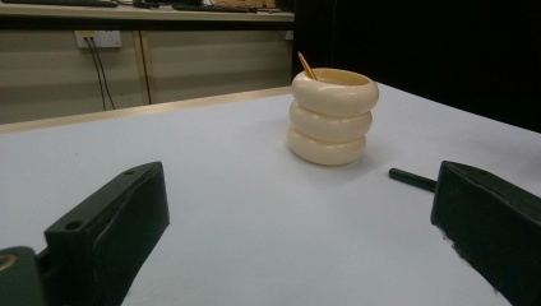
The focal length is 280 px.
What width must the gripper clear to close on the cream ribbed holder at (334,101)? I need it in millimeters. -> 96 mm
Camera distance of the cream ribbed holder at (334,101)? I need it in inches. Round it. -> 12 in
